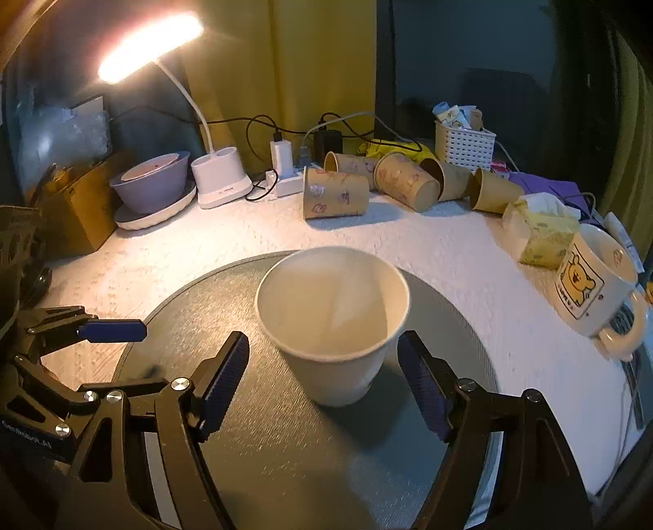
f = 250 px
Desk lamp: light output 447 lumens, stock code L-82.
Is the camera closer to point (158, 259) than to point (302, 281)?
no
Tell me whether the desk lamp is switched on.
Yes, it's on.
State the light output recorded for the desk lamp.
The desk lamp's recorded light output is 447 lumens.
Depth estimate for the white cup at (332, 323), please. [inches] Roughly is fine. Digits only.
6
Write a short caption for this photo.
A robot gripper reaches toward a white cup on a lamplit table cluttered with paper cups and a bear mug.
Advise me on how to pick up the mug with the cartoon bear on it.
Grasp it by its handle and keep it upright in case there is something inside.
